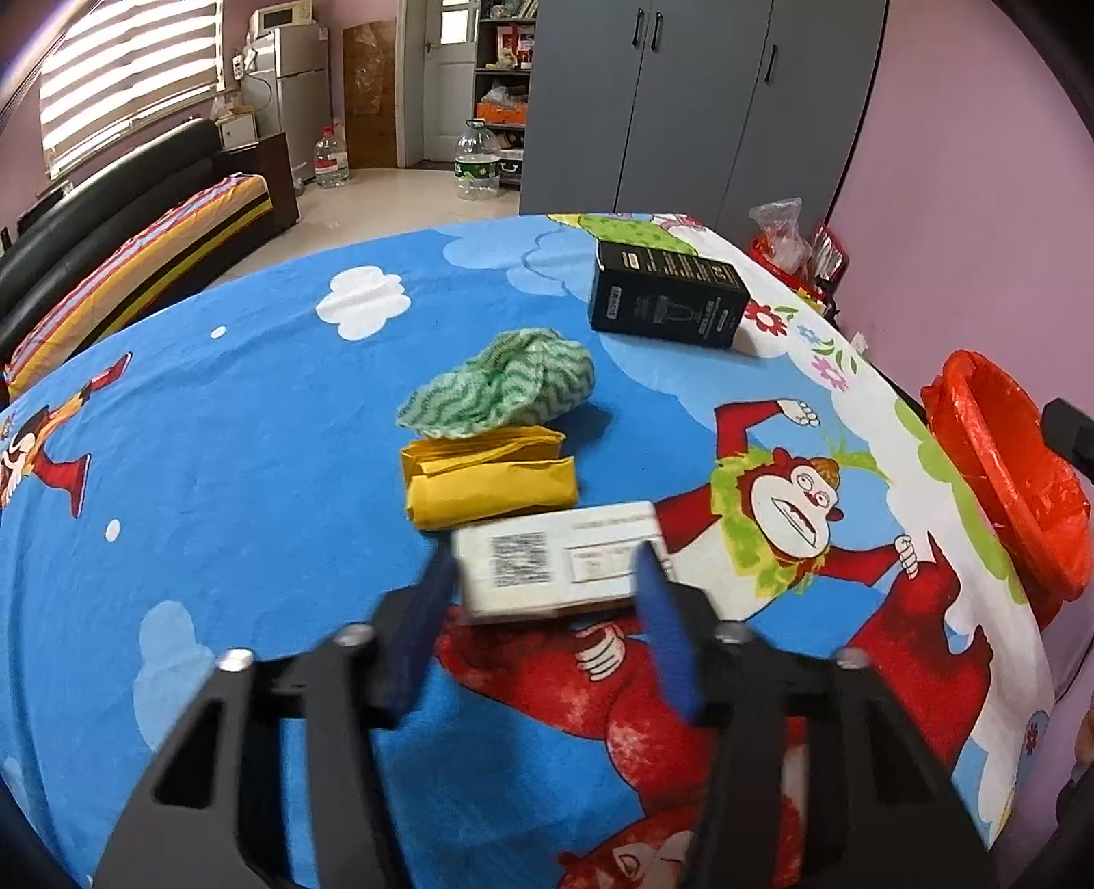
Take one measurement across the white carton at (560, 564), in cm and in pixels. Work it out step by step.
Actual span ≈ 3.2 cm
Endpoints: (552, 512), (569, 612)
Span in the image = √((569 − 552)² + (612 − 512)²) = 101 px
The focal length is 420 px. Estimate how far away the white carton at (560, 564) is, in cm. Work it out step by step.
Distance = focal length × actual span / span in the image = 420 × 3.2 / 101 = 13.3 cm
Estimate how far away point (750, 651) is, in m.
0.07
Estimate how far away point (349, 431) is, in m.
0.17
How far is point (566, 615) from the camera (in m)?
0.13
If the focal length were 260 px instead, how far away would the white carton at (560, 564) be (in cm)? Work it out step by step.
Distance = focal length × actual span / span in the image = 260 × 3.2 / 101 = 8.2 cm
